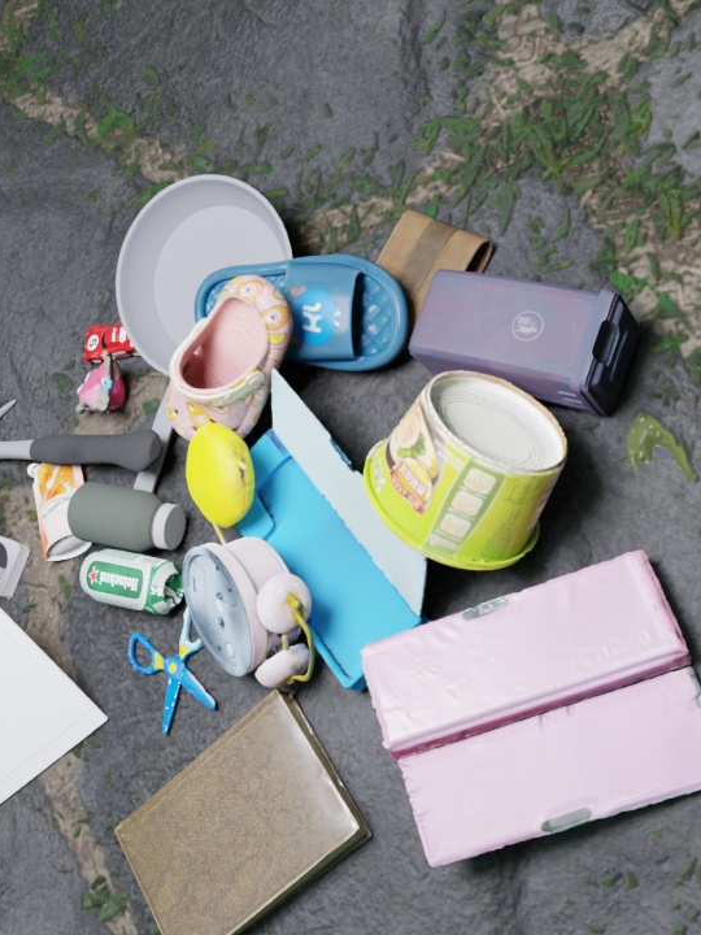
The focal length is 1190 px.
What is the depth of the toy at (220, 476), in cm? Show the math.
Edge pixels: (208, 421), (230, 527)
True size across the line of sight: about 9.7 cm
Size in the image = sqrt((230 - 208)^2 + (527 - 421)^2) = 108 px
Depth = focal length * true size / size in the image = 1190 * 9.7 / 108 = 106.9 cm
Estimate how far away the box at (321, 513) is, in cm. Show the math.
Edge pixels: (276, 374), (361, 689)
True size across the line of sight: about 28.2 cm
Size in the image = sqrt((361 - 276)^2 + (689 - 374)^2) = 326 px
Depth = focal length * true size / size in the image = 1190 * 28.2 / 326 = 102.9 cm
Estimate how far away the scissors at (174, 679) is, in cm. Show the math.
Edge pixels: (131, 634), (170, 729)
True size across the line of sight: about 9.6 cm
Size in the image = sqrt((170 - 131)^2 + (729 - 634)^2) = 103 px
Depth = focal length * true size / size in the image = 1190 * 9.6 / 103 = 110.9 cm
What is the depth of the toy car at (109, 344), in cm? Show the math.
Edge pixels: (82, 349), (136, 350)
True size across the line of sight: about 5.7 cm
Size in the image = sqrt((136 - 82)^2 + (350 - 349)^2) = 54 px
Depth = focal length * true size / size in the image = 1190 * 5.7 / 54 = 125.6 cm
